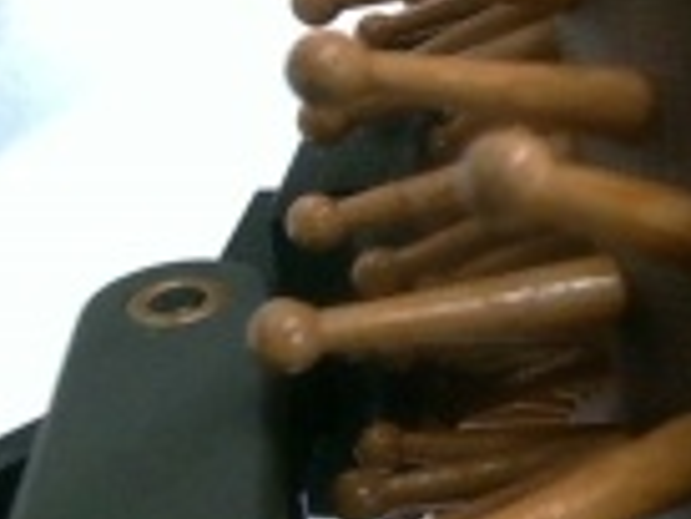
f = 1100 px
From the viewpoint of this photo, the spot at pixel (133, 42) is 0.292 metres away.
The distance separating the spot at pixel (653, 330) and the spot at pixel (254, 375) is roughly 0.028 metres.
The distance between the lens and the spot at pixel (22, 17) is 0.284 metres.
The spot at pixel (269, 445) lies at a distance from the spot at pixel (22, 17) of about 0.235 metres.
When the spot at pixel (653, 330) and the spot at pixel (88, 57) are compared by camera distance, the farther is the spot at pixel (88, 57).
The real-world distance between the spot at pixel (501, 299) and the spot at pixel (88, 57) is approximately 0.227 metres.
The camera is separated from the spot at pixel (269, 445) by 0.072 metres.
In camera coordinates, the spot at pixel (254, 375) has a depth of 0.079 metres.
